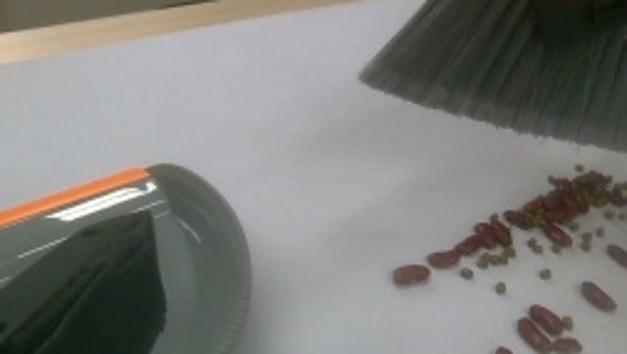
Between the grey dustpan located at column 187, row 236 and the point at column 127, row 147, the object deeper in the scene is the point at column 127, row 147.
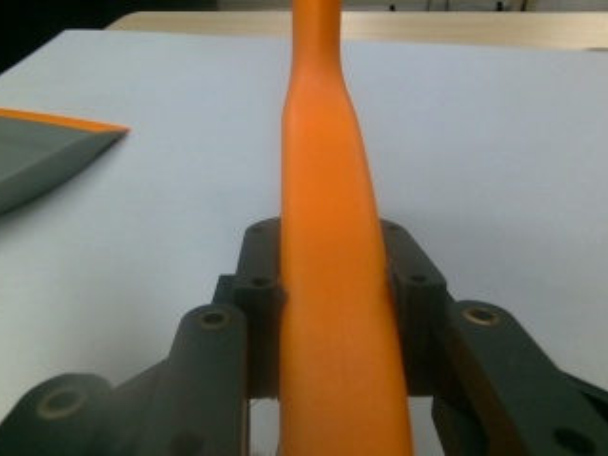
Between the point at column 137, row 65 and the point at column 523, row 67, the object deeper in the scene is the point at column 137, row 65.
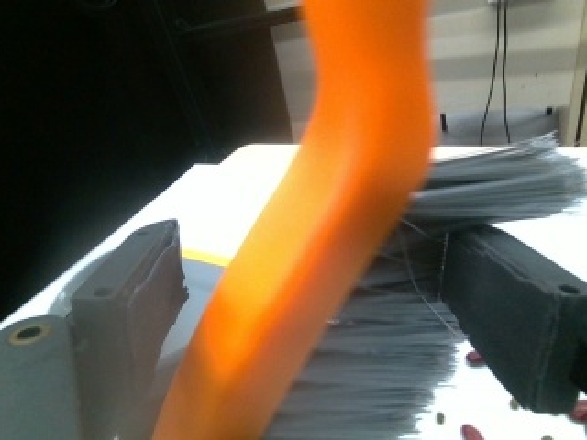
Between the point at column 155, row 59 and the brush located at column 347, row 184, the object deeper in the scene is the point at column 155, row 59.
